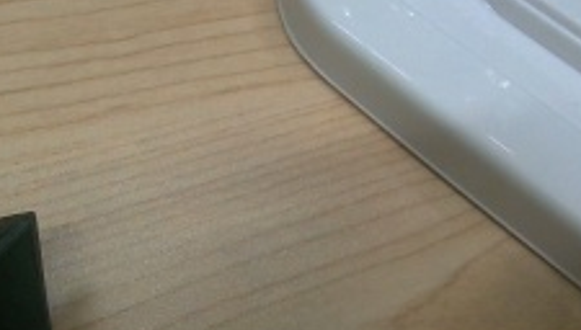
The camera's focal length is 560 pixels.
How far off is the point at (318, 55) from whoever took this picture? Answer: 0.121 m
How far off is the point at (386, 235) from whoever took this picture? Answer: 0.104 m
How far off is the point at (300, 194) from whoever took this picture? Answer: 0.108 m
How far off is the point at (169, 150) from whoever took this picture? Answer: 0.111 m
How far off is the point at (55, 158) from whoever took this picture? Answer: 0.109 m
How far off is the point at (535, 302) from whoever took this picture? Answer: 0.099 m
